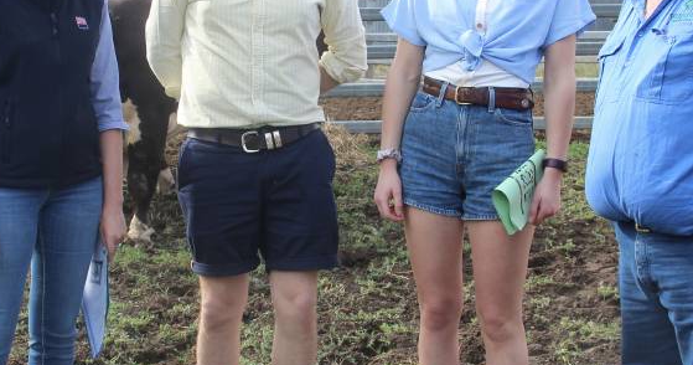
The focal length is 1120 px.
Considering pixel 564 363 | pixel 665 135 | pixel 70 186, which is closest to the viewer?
pixel 665 135

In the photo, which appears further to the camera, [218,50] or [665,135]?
[218,50]

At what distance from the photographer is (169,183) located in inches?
324

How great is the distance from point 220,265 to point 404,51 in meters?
0.86

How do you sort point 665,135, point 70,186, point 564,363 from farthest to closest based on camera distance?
point 564,363 → point 70,186 → point 665,135

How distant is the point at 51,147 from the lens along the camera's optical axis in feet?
10.5

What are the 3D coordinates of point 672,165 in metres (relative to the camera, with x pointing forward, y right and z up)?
(2.76, 0.78, 0.04)

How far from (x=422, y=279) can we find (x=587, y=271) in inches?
110

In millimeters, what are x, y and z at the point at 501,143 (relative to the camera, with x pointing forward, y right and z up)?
(3305, 449, 114)

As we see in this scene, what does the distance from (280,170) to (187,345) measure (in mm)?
2031

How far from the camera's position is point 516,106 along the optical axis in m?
3.34

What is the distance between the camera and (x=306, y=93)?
341 cm

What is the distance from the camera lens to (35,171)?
3.18m

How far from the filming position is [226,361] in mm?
3559

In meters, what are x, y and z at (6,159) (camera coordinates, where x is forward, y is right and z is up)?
(3.15, -0.97, 0.07)

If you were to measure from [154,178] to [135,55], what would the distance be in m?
0.84

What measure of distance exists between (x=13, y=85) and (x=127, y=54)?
14.2 ft

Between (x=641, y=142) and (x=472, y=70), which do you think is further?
(x=472, y=70)

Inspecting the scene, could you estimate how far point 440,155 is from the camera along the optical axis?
11.0 feet

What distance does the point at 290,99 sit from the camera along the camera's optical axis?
133 inches

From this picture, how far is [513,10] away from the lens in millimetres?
3300

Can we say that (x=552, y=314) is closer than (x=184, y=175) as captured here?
No

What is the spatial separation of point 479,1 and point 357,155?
587cm
